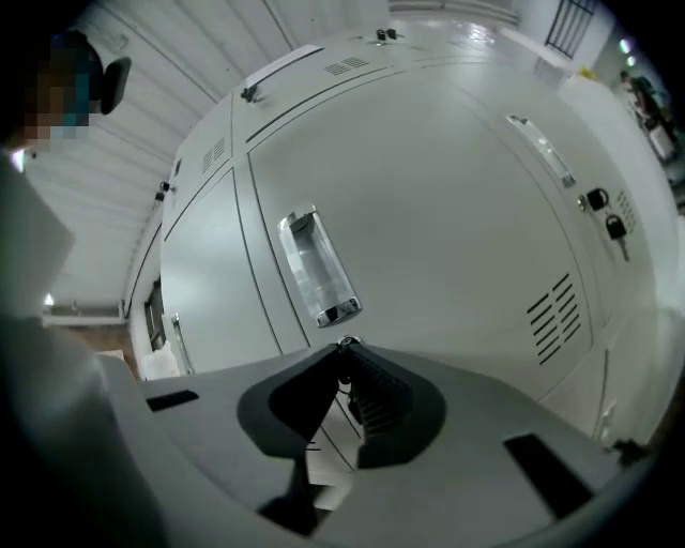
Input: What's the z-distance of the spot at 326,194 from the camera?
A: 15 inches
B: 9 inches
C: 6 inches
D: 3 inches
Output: C
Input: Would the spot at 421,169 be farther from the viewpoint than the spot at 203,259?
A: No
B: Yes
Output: A
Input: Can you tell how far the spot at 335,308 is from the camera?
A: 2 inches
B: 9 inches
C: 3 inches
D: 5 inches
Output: D
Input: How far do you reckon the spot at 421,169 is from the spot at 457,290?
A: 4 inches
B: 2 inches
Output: A
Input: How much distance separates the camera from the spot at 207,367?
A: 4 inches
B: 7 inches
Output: B
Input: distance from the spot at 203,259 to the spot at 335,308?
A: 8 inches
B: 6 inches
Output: A
